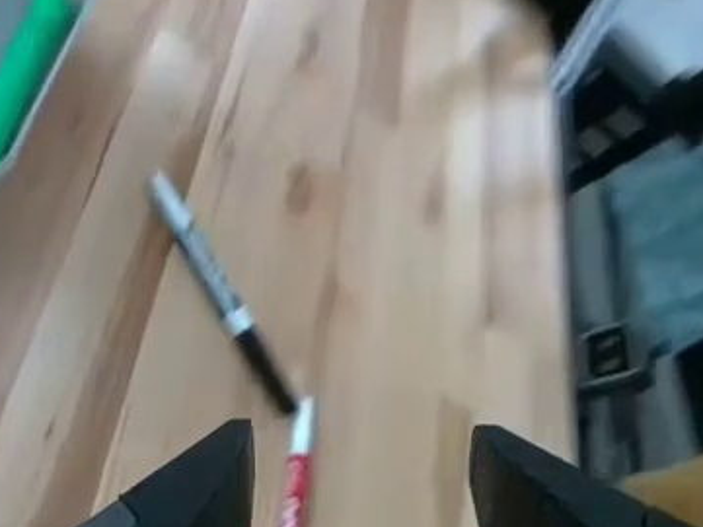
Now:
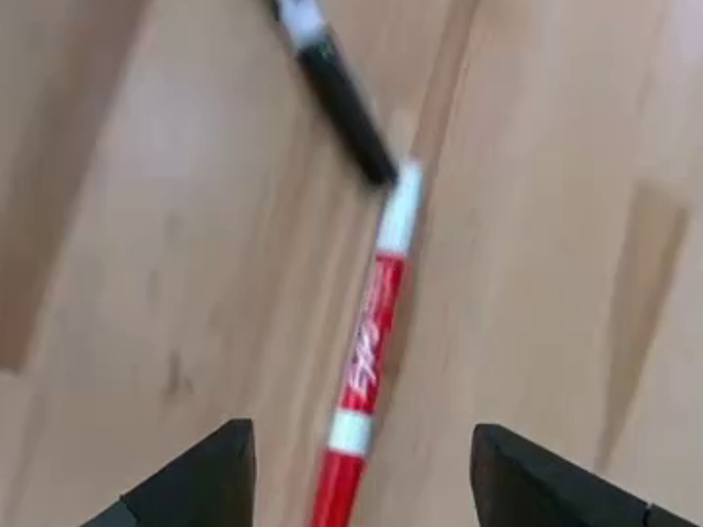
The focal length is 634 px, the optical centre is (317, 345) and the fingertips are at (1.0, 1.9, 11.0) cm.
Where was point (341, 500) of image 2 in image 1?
out of view
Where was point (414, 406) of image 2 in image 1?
out of view
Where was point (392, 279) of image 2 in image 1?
[302, 469]
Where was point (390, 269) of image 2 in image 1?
[301, 462]
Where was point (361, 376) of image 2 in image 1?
out of view
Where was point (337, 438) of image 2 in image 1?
out of view
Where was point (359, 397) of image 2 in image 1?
out of view
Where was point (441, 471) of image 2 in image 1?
out of view
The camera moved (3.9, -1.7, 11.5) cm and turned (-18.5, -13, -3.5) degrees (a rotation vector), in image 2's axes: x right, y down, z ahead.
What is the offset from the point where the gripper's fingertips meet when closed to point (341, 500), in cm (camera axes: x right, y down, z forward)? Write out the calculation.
Match in image 1: out of view, so can't triangulate
Depth ≈ 17.8 cm
Right of the camera = (x - centre x) × depth / focal length = (341 - 317) × 17.8 / 634 = 0.7 cm
Down from the camera = (y - centre y) × depth / focal length = (500 - 345) × 17.8 / 634 = 4.4 cm
Offset = (right, down, depth) - fingertips = (0.7, 4.4, 17.8) - (1.0, 1.9, 11.0) = (-0.3, 2.5, 6.8) cm
Between the fingers? no
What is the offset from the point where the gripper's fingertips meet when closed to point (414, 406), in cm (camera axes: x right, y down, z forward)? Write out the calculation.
Match in image 1: out of view, so can't triangulate
Depth ≈ 19.9 cm
Right of the camera = (x - centre x) × depth / focal length = (414 - 317) × 19.9 / 634 = 3.0 cm
Down from the camera = (y - centre y) × depth / focal length = (406 - 345) × 19.9 / 634 = 1.9 cm
Offset = (right, down, depth) - fingertips = (3.0, 1.9, 19.9) - (1.0, 1.9, 11.0) = (2.0, 0.0, 8.9) cm
Between the fingers? no
